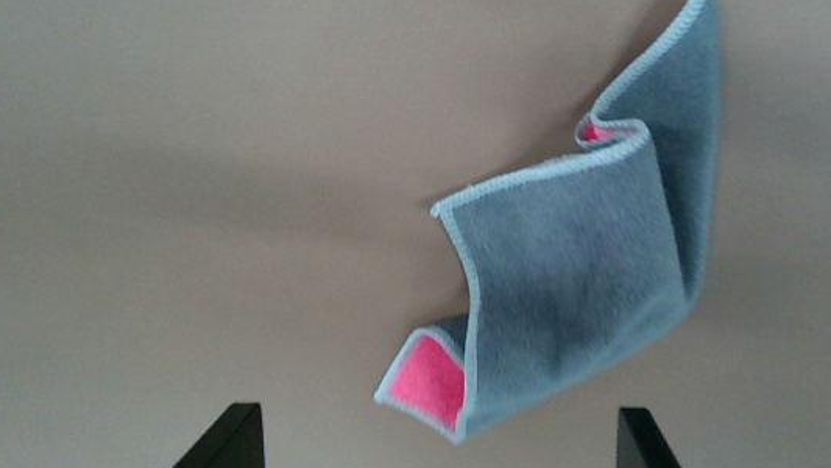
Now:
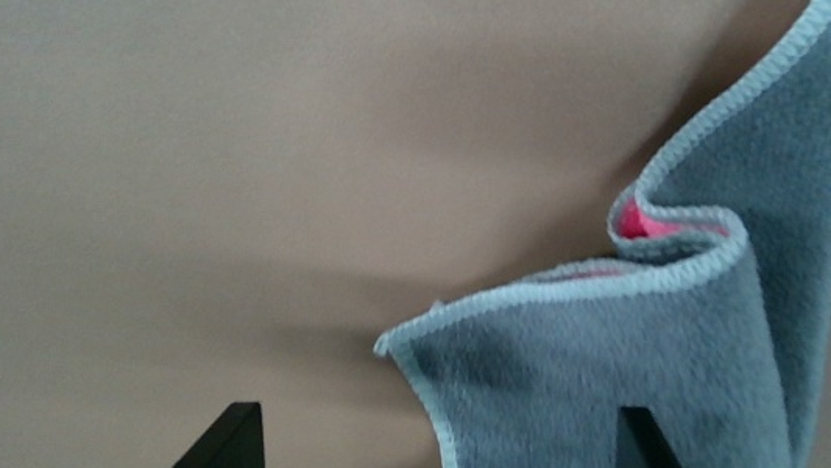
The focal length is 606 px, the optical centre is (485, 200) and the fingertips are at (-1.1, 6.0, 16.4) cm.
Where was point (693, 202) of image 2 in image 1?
[625, 120]
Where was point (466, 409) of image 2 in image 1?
[486, 255]
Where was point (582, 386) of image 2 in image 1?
[558, 234]
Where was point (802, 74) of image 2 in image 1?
[683, 44]
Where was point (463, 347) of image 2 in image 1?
[486, 214]
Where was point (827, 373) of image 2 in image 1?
[711, 233]
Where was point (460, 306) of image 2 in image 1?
[484, 186]
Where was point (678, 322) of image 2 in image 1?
[610, 183]
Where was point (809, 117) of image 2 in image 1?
[689, 69]
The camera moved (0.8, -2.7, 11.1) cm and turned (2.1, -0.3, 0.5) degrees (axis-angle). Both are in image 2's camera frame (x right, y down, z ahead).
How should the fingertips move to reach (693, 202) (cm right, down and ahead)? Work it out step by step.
Match in image 1: (625, 120)
Lens distortion: small
With the camera's turn undone = (625, 120) rotated by (-2.1, 0.3, -0.5) degrees = (627, 141)
Shift in x = 627 - 693 = -66 px
Pixels from centre = 627 - 485 = 142 px
Depth = (focal length * move right - pixels from centre * move ahead) / shift = (606 * 0.8 - 142 * 11.1) / (-66) = (484.8 - 1576.2) / (-66) = -1091.4 / (-66) = 16.5 cm
Right of the camera = (x - centre x) * depth / focal length = (693 - 485) * 16.5 / 606 = 5.7 cm
Down from the camera = (y - centre y) * depth / focal length = (202 - 200) * 16.5 / 606 = 0.1 cm
Offset = (right, down, depth) - fingertips = (5.7, 0.1, 16.5) - (-1.1, 6.0, 16.4) = (6.8, -5.9, 0.1) cm
Between the fingers? no
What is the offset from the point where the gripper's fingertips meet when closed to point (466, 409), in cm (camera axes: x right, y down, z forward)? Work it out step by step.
Match in image 1: (486, 255)
Lens distortion: small
With the camera's turn undone = (486, 255) rotated by (-2.1, 0.3, -0.5) degrees = (490, 277)
Shift in y = 277 - 409 = -132 px
Pixels from centre = 277 - 200 = 77 px
Depth = (focal length * move down - pixels from centre * move ahead) / shift = (606 * (-2.7) - 77 * 11.1) / (-132) = (-1636.2 - 854.7) / (-132) = -2490.9 / (-132) = 18.9 cm
Right of the camera = (x - centre x) * depth / focal length = (466 - 485) * 18.9 / 606 = -0.6 cm
Down from the camera = (y - centre y) * depth / focal length = (409 - 200) * 18.9 / 606 = 6.5 cm
Offset = (right, down, depth) - fingertips = (-0.6, 6.5, 18.9) - (-1.1, 6.0, 16.4) = (0.5, 0.5, 2.5) cm
Between the fingers? no
